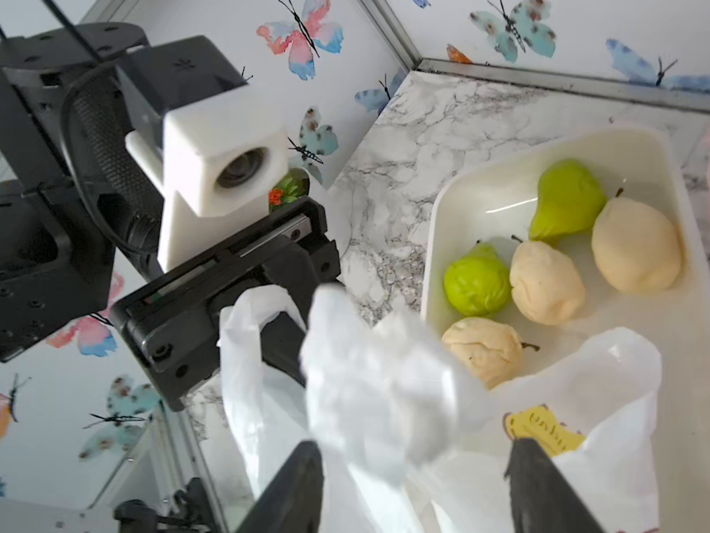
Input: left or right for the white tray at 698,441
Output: Right.
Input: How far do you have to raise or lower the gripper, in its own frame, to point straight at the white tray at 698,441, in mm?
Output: Down: 185 mm.
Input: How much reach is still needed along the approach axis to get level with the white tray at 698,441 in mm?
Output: 153 mm.
